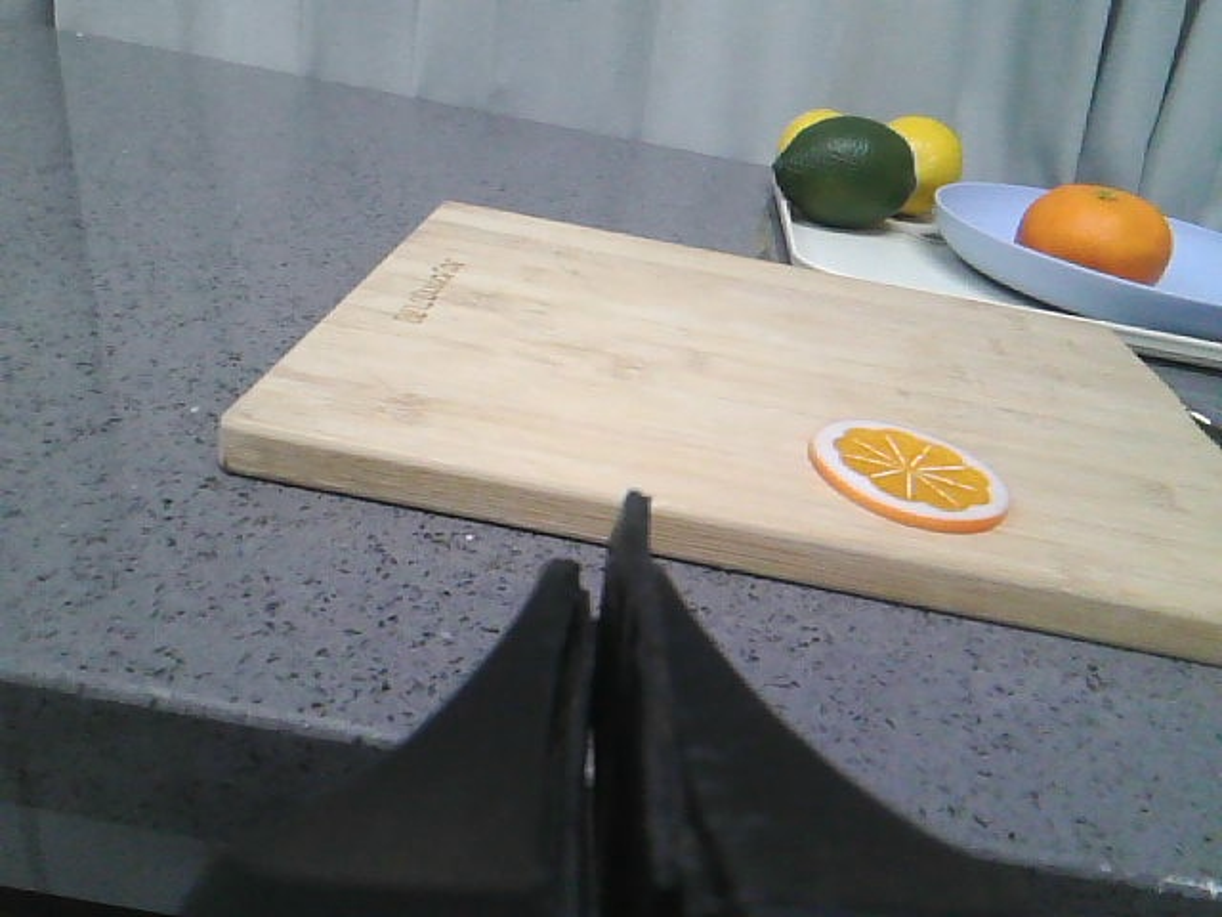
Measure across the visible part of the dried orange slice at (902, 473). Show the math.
True size ≈ 5.8 cm
Edge pixels: (813, 438), (1005, 515)
Size in pixels = √((1005 - 813)² + (515 - 438)²) = 207 px
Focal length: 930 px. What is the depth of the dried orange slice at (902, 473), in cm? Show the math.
Distance = focal length × true size / size in pixels = 930 × 5.8 / 207 = 26.1 cm
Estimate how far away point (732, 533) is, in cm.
25.0
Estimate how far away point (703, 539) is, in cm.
25.1
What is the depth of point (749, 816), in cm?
6.6
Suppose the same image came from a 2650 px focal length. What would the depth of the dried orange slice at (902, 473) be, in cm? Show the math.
Distance = focal length × true size / size in pixels = 2650 × 5.8 / 207 = 74.3 cm
